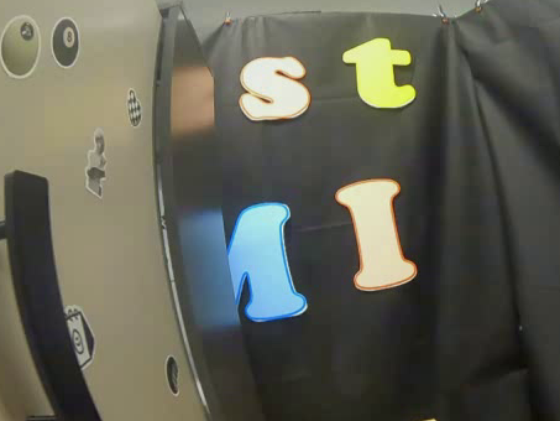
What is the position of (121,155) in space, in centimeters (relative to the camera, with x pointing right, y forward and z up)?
(-14.9, 35.0, 6.2)

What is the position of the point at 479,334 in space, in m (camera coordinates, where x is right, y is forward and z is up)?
(0.495, 0.860, -0.348)

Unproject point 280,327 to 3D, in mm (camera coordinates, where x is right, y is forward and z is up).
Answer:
(-7, 917, -313)

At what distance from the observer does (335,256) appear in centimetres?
96.3

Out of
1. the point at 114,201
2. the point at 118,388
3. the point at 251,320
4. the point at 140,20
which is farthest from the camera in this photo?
the point at 251,320

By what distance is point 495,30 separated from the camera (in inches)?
37.79

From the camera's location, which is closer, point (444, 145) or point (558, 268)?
point (558, 268)

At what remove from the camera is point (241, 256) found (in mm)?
932

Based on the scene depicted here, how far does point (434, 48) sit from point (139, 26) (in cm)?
102.2

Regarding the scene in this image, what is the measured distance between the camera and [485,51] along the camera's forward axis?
3.240ft

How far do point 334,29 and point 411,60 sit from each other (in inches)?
10.33

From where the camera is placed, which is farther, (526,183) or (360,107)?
(360,107)

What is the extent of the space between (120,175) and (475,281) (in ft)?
2.893

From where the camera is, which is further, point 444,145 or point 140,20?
point 444,145

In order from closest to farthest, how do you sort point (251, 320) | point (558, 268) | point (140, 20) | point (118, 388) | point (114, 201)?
1. point (118, 388)
2. point (114, 201)
3. point (140, 20)
4. point (558, 268)
5. point (251, 320)

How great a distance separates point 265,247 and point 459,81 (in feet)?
2.549

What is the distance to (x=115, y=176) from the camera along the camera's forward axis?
0.333 metres

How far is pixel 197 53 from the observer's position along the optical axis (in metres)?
0.624

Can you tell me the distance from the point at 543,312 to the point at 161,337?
0.829 meters

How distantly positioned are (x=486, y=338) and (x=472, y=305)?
0.106m

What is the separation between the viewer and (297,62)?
1.087 metres

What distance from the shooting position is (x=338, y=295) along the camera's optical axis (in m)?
0.941

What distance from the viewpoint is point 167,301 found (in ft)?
1.361
